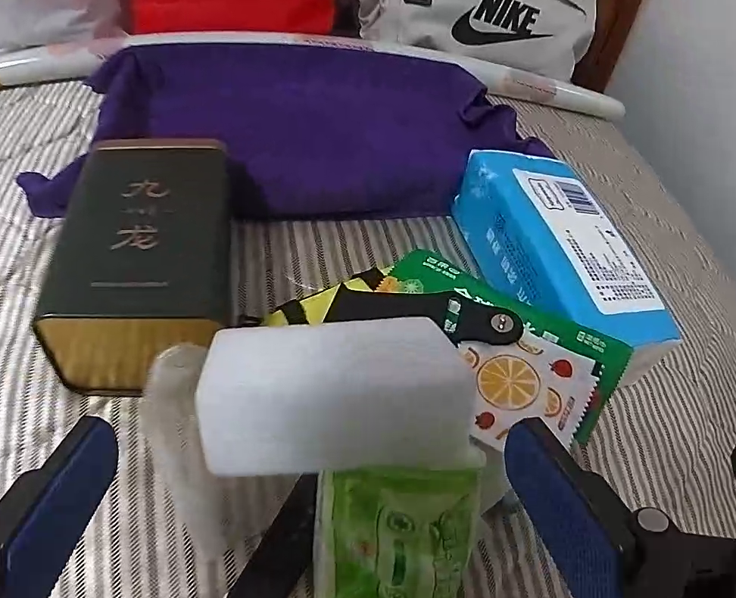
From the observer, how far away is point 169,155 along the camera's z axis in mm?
210

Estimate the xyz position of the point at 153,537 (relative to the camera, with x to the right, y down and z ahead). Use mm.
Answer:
(-85, 99, 158)

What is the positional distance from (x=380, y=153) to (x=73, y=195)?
0.770 ft

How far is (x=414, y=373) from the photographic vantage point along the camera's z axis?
0.438ft

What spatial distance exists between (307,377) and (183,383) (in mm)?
56

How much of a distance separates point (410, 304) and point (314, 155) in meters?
0.169

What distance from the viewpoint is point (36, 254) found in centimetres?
22.6

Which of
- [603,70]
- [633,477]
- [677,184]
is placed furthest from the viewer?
[603,70]

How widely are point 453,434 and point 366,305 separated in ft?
0.314

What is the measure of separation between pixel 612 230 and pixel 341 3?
1.408 feet

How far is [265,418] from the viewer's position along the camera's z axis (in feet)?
0.409

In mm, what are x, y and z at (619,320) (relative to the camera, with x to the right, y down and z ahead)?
(130, 12, 215)

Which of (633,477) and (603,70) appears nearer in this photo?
(633,477)

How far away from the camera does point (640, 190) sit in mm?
465

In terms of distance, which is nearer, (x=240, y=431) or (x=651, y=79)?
(x=240, y=431)

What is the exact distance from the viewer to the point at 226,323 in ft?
0.548

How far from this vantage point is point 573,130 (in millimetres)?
516

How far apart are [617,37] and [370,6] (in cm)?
47.5

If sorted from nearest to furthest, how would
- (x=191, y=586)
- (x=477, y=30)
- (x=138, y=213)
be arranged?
(x=191, y=586) < (x=138, y=213) < (x=477, y=30)

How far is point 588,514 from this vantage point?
0.246 ft

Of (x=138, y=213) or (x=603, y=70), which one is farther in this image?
(x=603, y=70)

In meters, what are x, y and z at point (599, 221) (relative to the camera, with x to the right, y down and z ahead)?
(0.150, -0.048, 0.270)

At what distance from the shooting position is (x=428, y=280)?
22.7cm
